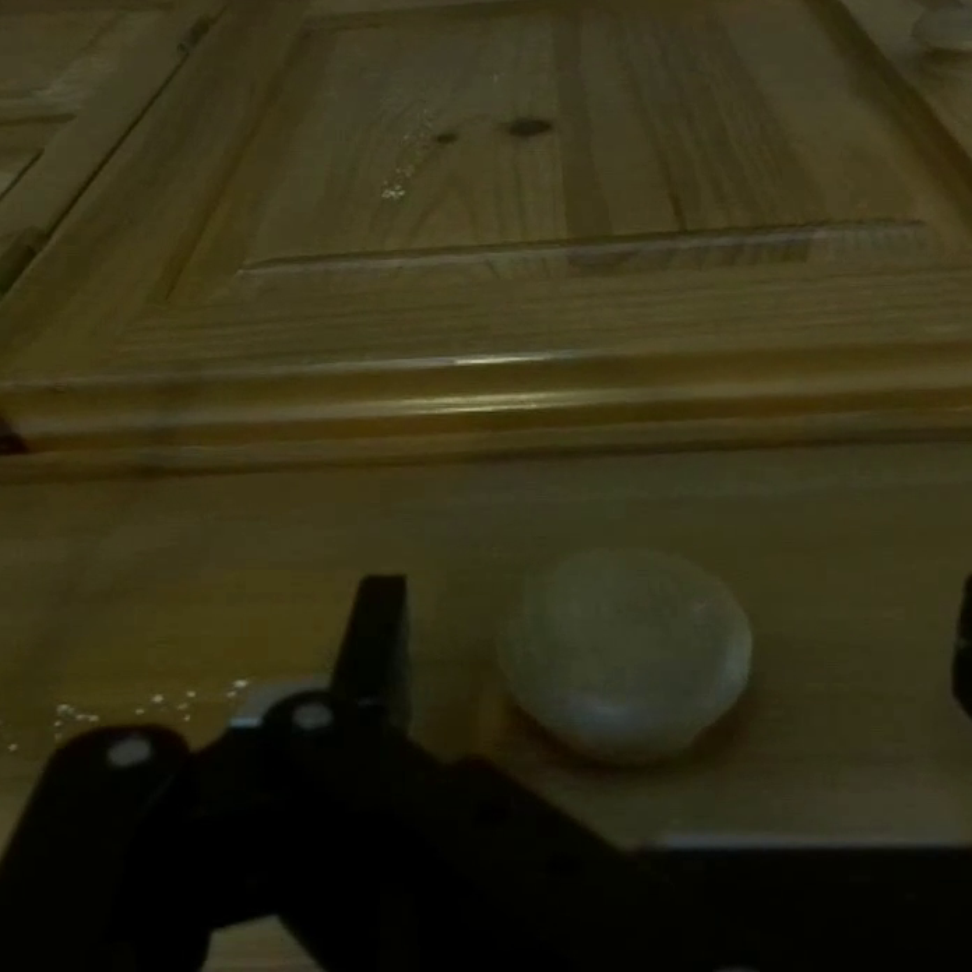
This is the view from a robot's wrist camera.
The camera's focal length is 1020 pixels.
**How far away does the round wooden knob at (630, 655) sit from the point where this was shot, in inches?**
6.9in

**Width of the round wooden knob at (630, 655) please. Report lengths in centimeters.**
4.2cm

